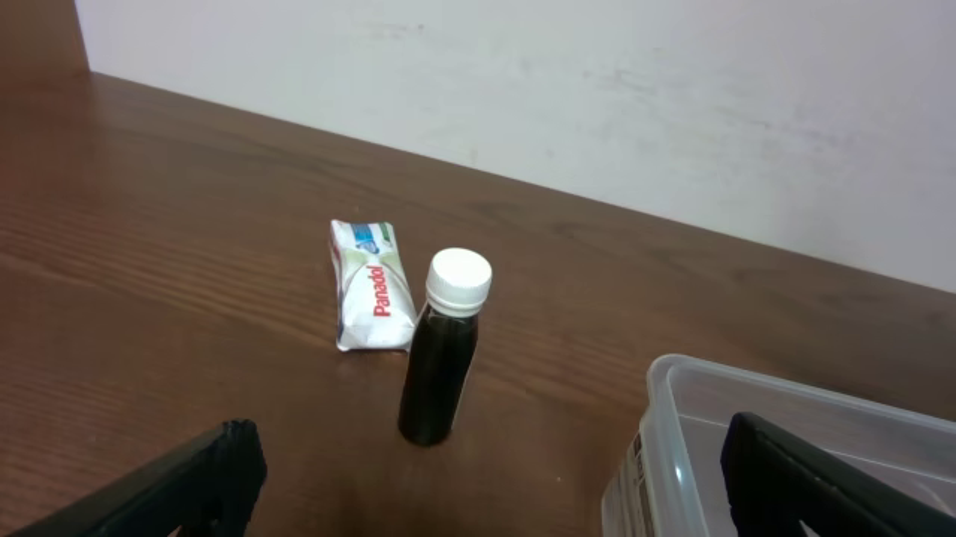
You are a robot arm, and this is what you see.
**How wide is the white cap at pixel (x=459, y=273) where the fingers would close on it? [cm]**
roughly 2.8 centimetres

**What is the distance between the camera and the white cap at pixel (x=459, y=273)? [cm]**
roughly 22.2 centimetres

